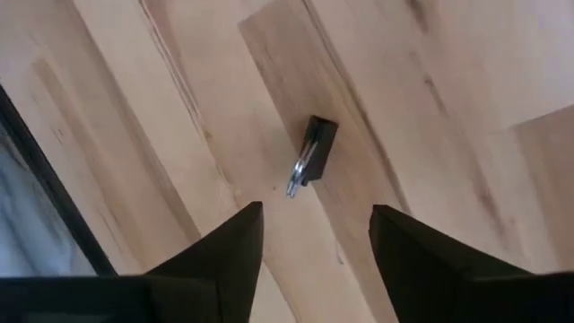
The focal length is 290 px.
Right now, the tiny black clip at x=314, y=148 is 49 millimetres from the gripper tips.
